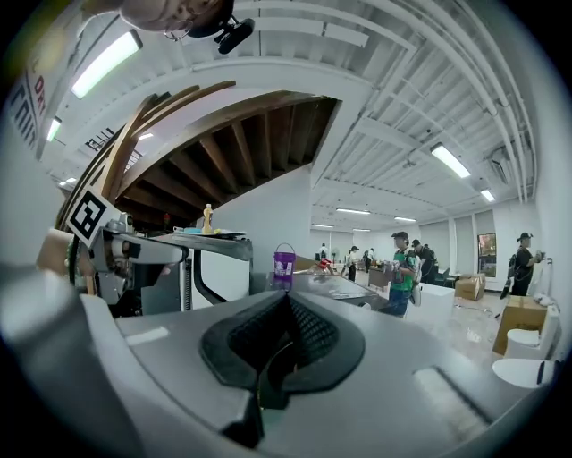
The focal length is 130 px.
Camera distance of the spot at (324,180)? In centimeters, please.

Approximately 287cm

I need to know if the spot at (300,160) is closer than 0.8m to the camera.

No

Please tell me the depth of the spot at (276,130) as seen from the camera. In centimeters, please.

Approximately 125cm

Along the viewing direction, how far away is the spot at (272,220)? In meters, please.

Approximately 2.04m

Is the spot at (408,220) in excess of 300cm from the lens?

Yes

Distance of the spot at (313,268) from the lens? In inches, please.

Approximately 51in

